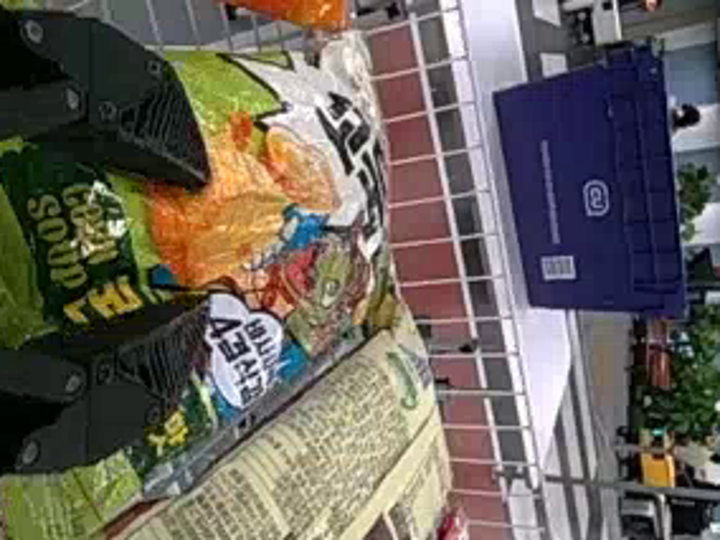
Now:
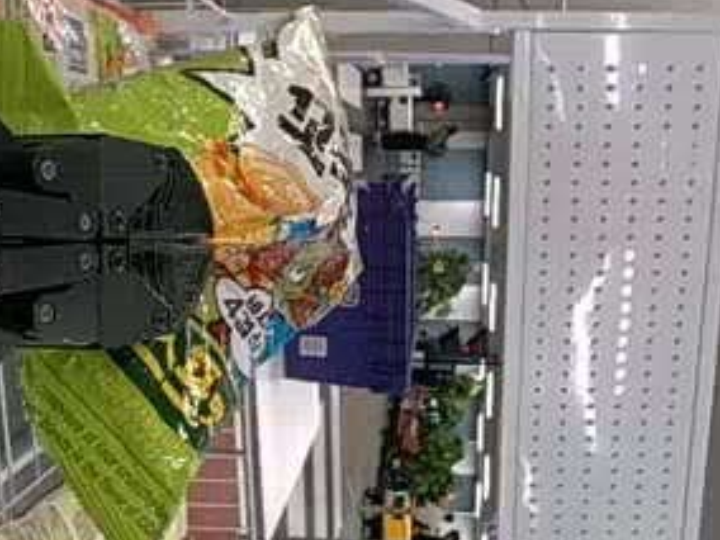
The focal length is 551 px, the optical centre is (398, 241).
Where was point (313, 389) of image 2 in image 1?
[562, 318]
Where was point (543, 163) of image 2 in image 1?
out of view
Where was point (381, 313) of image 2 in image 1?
[642, 218]
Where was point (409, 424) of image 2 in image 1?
[658, 360]
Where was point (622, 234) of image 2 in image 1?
out of view
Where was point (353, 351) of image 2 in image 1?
[610, 268]
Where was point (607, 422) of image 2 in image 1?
out of view
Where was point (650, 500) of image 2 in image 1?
out of view
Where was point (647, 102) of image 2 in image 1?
out of view
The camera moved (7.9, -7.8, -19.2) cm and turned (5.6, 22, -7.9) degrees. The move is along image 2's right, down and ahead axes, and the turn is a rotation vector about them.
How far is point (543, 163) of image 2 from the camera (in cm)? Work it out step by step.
Match in image 1: out of view, so can't triangulate
Depth ≈ 47.4 cm
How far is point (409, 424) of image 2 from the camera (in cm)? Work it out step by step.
Match in image 1: (658, 360)
Lens distortion: small
Without the rotation = (658, 360) rotated by (-5.6, -22, 7.9) degrees = (413, 423)
Shift in x = 413 − 409 = 4 px, too small to triangulate
Depth ≈ 870.1 cm
